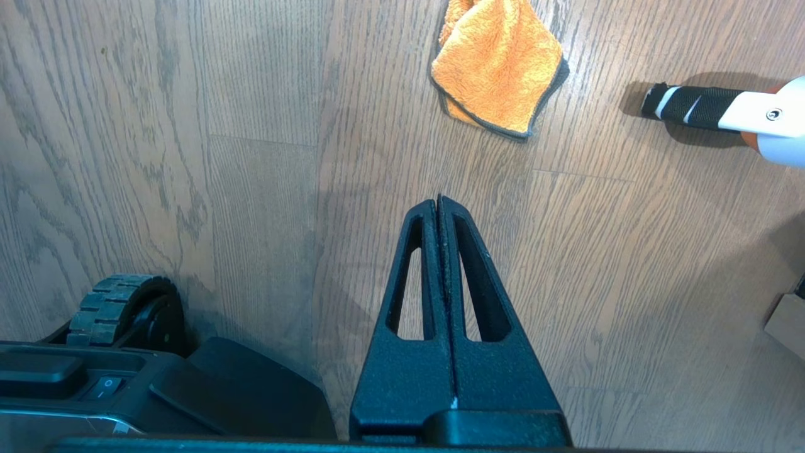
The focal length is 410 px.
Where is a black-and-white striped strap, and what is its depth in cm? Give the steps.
Pixel: (692, 106)
Edge pixels: (644, 99), (726, 110)
Size in the image = √((726 - 644)² + (110 - 99)²) = 83 px
Physical size ≈ 7.5 cm
Depth = focal length × physical size / size in the image = 410 × 7.5 / 83 = 37.0 cm
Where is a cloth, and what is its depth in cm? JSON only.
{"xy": [495, 65], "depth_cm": 39.2}
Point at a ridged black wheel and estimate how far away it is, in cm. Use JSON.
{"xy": [113, 304], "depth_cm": 43.2}
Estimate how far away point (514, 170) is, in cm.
46.6
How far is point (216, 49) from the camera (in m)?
0.430
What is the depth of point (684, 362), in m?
0.558
